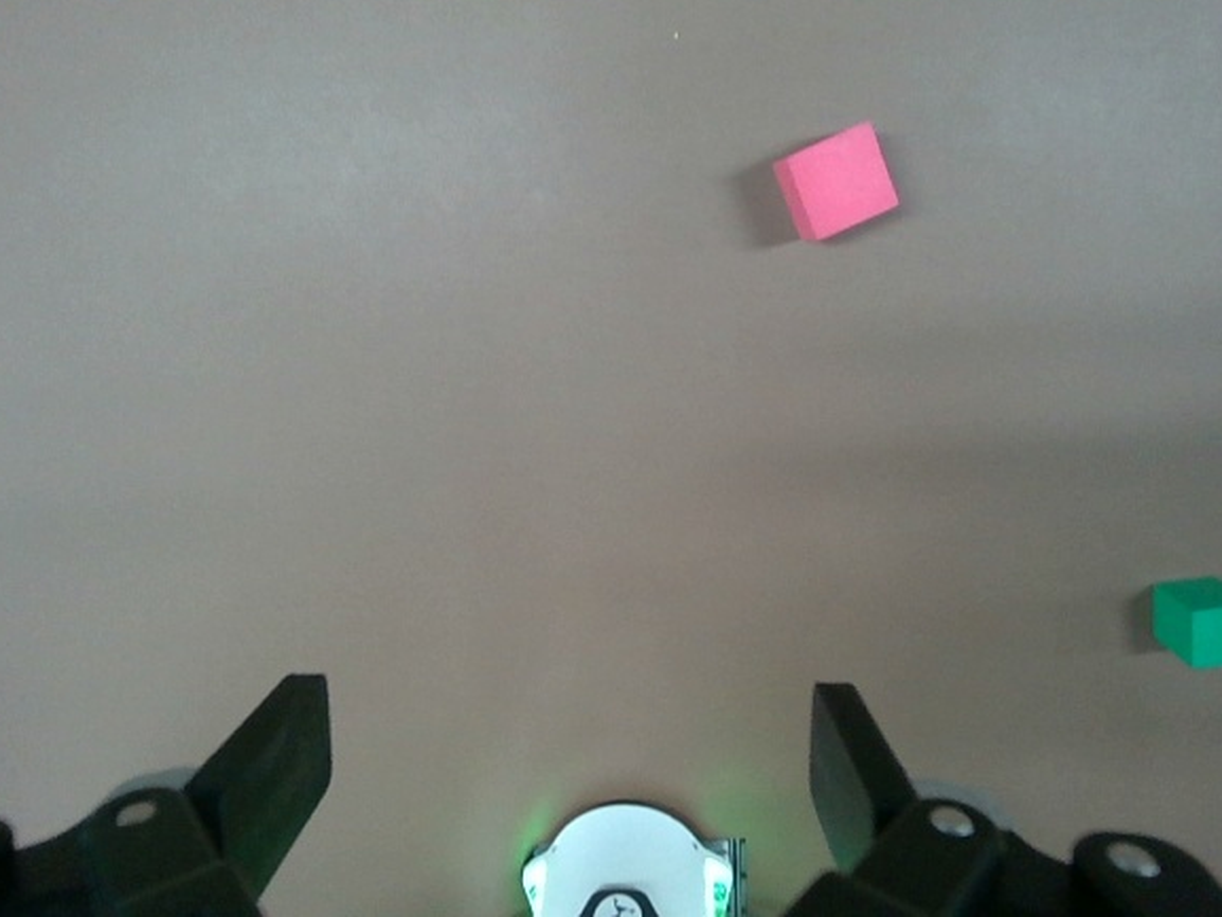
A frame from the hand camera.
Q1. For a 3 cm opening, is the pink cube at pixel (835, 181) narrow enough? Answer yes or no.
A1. no

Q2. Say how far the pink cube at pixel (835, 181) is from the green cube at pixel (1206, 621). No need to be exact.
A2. 44 cm

